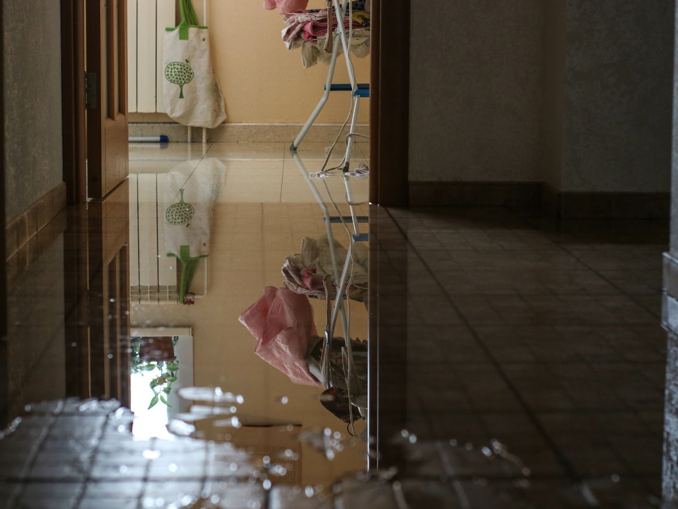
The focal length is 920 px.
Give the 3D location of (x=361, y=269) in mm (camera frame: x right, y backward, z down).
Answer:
(58, -2339, 39)

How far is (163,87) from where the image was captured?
20.3ft

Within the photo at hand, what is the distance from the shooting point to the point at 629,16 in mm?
3137

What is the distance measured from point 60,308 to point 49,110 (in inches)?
54.6

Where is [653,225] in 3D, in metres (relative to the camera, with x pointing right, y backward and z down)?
(1.07, -3.11, -0.10)

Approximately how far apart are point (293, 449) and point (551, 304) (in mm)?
938

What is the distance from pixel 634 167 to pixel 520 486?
2378mm

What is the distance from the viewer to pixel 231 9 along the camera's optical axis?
246 inches

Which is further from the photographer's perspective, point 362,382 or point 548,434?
point 362,382

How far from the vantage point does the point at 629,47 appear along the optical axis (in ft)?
10.4

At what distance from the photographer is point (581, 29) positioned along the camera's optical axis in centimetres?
315

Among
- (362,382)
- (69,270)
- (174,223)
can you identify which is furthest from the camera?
(174,223)

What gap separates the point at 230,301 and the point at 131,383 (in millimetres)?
576

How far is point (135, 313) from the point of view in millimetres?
1924

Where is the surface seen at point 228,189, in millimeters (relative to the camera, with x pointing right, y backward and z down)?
(-467, -3902, -273)

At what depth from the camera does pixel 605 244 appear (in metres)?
2.71

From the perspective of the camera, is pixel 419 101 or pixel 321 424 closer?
pixel 321 424

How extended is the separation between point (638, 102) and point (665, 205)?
0.37 metres

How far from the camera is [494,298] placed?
2018mm

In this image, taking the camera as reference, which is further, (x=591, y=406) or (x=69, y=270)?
(x=69, y=270)

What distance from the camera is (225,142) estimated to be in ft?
20.6

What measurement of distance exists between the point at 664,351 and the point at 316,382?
0.63 meters

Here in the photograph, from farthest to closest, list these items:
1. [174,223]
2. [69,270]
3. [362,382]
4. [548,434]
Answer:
[174,223], [69,270], [362,382], [548,434]
